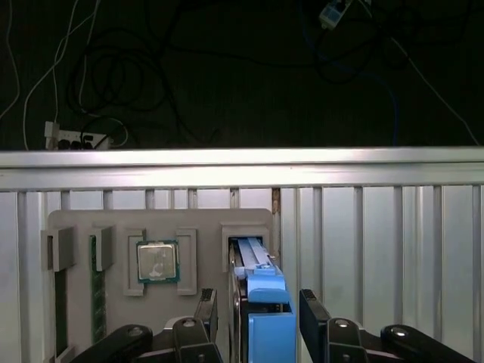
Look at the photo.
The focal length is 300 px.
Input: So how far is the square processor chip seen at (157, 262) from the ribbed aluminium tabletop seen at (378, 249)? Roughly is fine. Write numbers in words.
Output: Two hundred nine millimetres.
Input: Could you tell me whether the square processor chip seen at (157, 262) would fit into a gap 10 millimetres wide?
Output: No.
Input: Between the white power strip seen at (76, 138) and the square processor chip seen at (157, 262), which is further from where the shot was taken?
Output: The white power strip.
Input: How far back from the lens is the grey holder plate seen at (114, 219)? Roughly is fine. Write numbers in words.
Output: Two hundred seventy-two millimetres.
